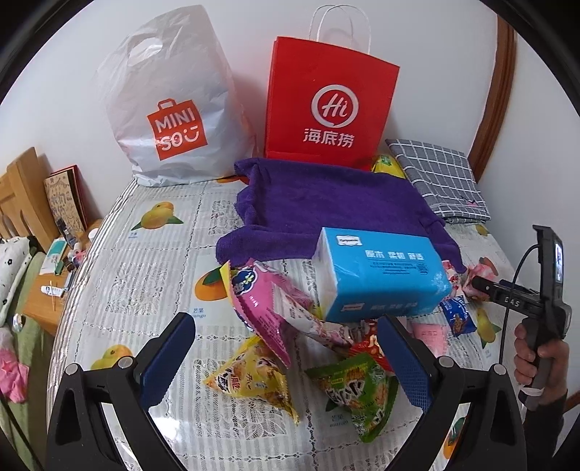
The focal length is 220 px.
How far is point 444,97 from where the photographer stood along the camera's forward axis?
1.250ft

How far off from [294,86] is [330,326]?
0.35m

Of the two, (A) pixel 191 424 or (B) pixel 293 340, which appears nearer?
(A) pixel 191 424

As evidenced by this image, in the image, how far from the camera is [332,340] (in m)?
0.17

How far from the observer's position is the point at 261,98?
392mm

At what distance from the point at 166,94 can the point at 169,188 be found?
17.8 centimetres

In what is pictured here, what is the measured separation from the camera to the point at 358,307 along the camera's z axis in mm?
204

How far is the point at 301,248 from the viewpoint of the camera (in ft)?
0.88

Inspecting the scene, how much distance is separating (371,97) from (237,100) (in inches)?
9.30

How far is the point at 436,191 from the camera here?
41.3cm

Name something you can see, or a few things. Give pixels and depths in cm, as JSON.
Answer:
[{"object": "yellow snack packet", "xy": [250, 376], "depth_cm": 13.4}]

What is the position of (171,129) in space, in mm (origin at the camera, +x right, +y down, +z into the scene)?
(-188, -200, 290)

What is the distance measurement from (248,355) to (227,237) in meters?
0.14

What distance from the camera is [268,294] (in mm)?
173

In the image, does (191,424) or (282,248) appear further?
(282,248)

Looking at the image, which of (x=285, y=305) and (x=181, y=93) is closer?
(x=285, y=305)

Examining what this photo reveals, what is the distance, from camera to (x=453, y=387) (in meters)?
0.05

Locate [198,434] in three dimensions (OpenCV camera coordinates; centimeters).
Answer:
(-7.5, 15.6, 13.1)
